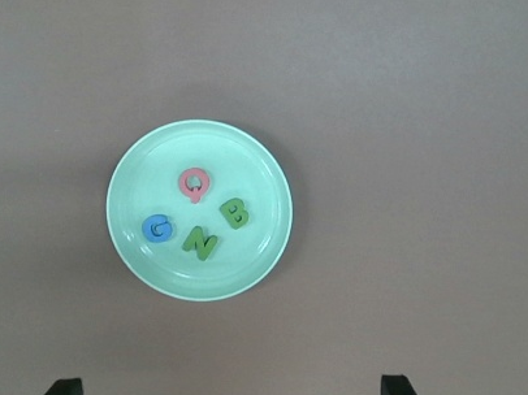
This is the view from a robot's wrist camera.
The green plate — how wide is it in reality?
(1) 0.197 meters
(2) 0.054 meters
(3) 0.104 meters

(1)

